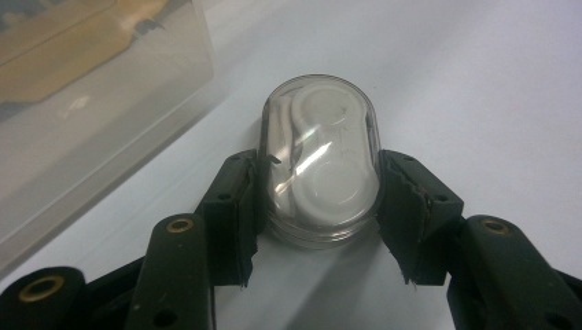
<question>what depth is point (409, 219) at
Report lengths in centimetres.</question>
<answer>Somewhere near 7.5 cm.</answer>
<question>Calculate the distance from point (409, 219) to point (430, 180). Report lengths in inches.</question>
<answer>The distance is about 0.4 in.</answer>
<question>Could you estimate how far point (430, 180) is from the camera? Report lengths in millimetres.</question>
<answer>Looks like 76 mm.</answer>
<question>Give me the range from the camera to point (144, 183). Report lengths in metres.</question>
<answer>It's 0.118 m away.</answer>
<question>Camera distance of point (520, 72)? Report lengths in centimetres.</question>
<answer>Its depth is about 14.3 cm.</answer>
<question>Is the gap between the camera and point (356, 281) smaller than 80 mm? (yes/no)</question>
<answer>No.</answer>
